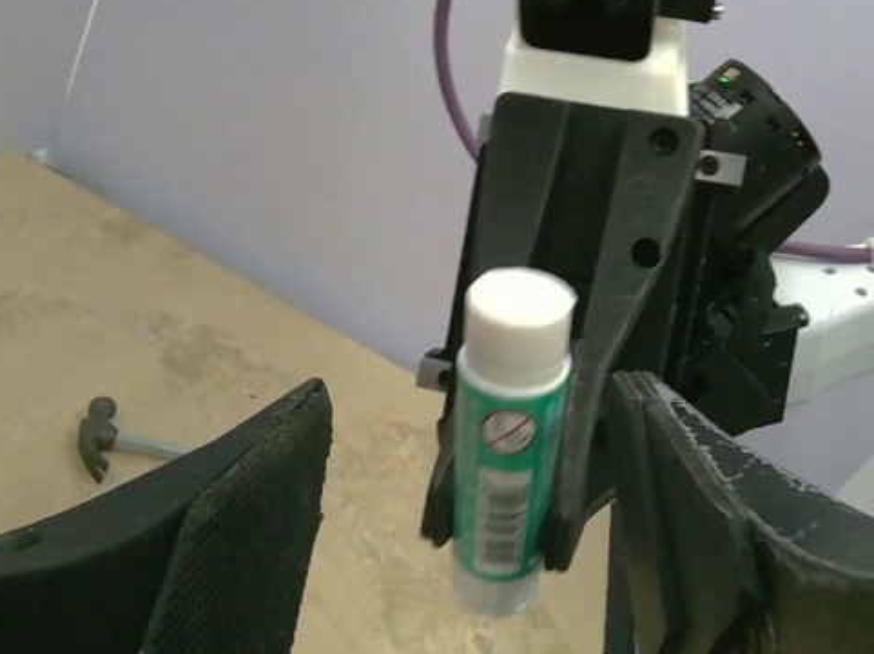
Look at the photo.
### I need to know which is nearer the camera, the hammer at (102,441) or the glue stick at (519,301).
The glue stick sits closer.

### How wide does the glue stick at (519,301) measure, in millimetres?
About 20 millimetres.

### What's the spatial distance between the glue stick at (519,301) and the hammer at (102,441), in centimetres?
About 49.0 centimetres apart.

